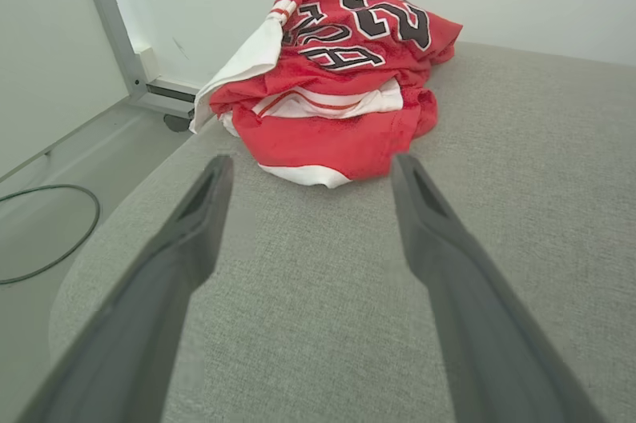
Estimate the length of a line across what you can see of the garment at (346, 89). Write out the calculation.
Real size ≈ 17.6 cm
Edges: (246, 40), (428, 130)
Size in pixels = √((428 - 246)² + (130 - 40)²) = 203 px
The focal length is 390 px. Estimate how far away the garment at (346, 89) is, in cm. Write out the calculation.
Depth = focal length · real size / size in pixels = 390 · 17.6 / 203 = 33.8 cm
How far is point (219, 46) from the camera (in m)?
0.901
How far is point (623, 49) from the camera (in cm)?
57.2
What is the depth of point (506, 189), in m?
0.283
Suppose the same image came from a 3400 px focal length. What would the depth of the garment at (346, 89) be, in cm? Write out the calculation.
Depth = focal length · real size / size in pixels = 3400 · 17.6 / 203 = 294.8 cm
